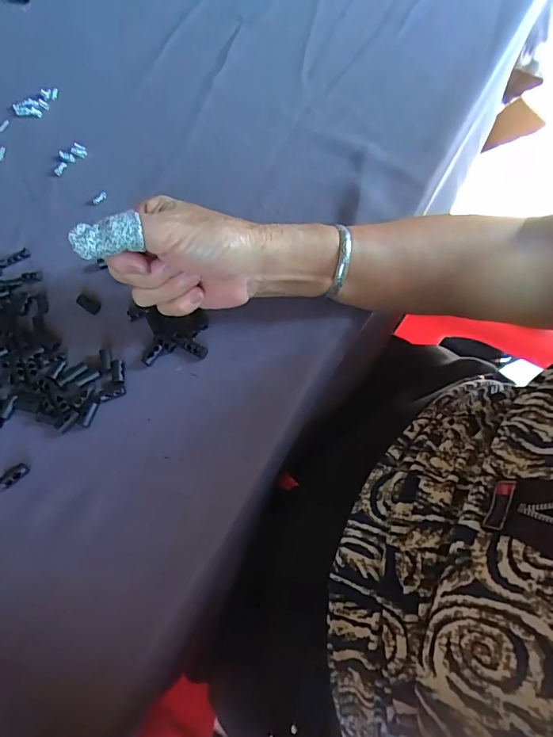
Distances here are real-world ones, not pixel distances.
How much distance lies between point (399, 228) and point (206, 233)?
0.496ft

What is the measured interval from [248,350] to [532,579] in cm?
23.4

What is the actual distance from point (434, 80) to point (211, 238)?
1.565ft

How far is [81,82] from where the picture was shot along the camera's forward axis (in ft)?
1.664

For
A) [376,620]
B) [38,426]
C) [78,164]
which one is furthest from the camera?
[78,164]

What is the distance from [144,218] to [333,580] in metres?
0.251

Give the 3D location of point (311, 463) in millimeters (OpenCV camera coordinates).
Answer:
(33, 90, 419)

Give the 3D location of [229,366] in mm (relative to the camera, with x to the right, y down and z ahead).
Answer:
(-37, -2, 349)

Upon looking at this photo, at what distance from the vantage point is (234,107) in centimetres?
47.1

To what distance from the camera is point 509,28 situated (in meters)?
0.656

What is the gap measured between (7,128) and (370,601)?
538 millimetres

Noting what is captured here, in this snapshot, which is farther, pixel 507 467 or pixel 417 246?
pixel 417 246

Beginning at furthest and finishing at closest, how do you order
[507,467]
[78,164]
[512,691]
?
[78,164]
[507,467]
[512,691]

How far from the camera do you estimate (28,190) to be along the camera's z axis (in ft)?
1.393

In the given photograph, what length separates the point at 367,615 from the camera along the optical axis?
0.856 ft

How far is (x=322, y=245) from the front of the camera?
1.042 ft

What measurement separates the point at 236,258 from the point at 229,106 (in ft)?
0.884

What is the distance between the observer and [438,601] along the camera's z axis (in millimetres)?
214

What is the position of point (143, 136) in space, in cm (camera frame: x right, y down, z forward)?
(-13.5, -23.4, 44.8)

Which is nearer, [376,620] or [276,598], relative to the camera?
[376,620]

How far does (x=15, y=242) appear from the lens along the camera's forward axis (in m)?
0.397

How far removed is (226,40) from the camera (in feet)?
1.660

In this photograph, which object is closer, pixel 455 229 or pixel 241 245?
pixel 241 245
